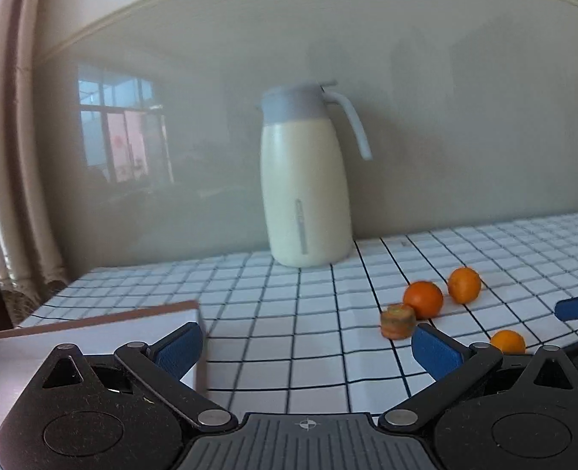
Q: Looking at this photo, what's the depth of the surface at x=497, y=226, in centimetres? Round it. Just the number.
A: 52
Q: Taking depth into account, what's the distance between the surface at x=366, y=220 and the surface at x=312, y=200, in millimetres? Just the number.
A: 168
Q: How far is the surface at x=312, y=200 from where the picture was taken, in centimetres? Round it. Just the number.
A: 45
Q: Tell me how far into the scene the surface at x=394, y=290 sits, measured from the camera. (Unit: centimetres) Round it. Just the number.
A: 37
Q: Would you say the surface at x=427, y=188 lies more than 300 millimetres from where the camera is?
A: yes
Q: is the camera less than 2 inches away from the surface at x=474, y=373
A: no
